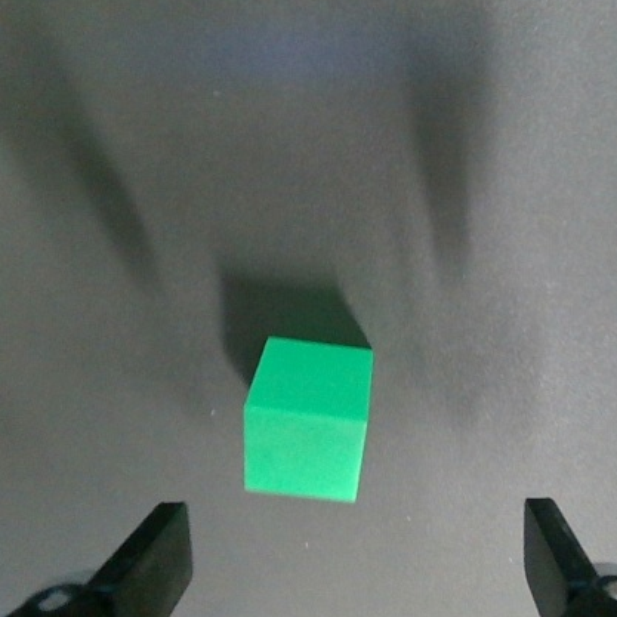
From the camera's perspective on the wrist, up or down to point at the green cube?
up

